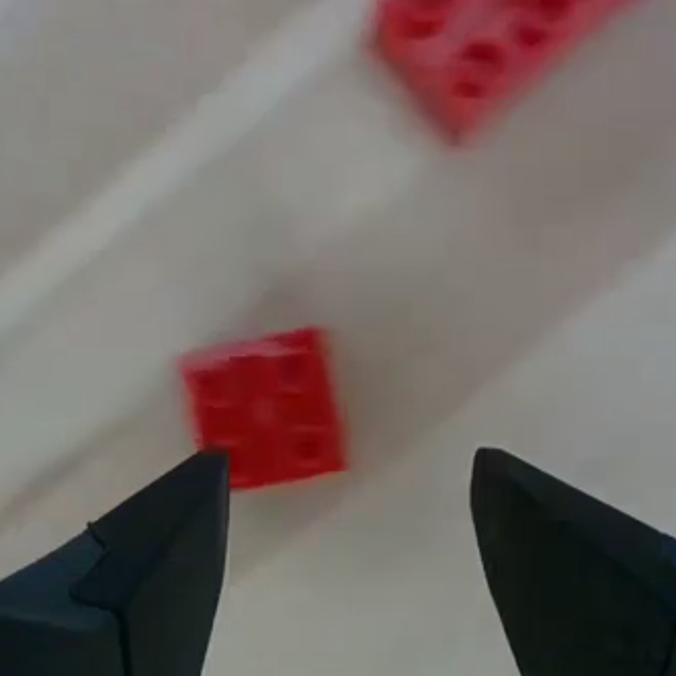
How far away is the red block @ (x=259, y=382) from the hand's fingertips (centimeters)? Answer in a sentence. The straight-line distance between the gripper tips and the red block @ (x=259, y=382) is 3.9 centimetres.
